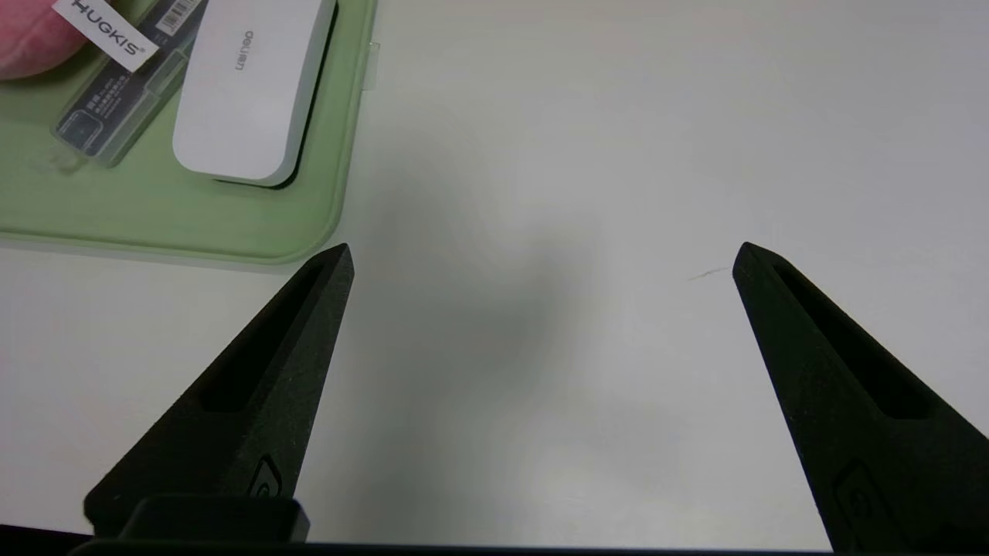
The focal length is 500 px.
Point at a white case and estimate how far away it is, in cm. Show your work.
Location: (248, 92)
Edge pixels: (188, 67), (313, 99)
Size in pixels = sqrt((313 - 188)^2 + (99 - 67)^2) = 129 px
True size ≈ 6.4 cm
Depth = focal length * true size / size in pixels = 500 * 6.4 / 129 = 24.8 cm
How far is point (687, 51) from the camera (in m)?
0.28
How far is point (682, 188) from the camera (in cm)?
27.1
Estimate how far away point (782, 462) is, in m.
0.25
